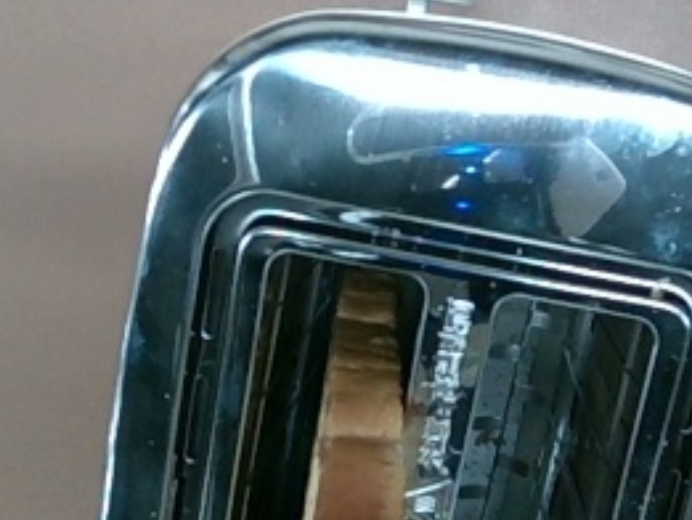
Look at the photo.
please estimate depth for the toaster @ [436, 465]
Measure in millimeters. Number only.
234

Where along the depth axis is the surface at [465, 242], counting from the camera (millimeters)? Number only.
224

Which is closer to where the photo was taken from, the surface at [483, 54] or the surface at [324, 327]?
surface at [483, 54]

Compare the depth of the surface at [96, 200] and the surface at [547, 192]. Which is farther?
surface at [96, 200]

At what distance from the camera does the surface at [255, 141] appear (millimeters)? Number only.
225

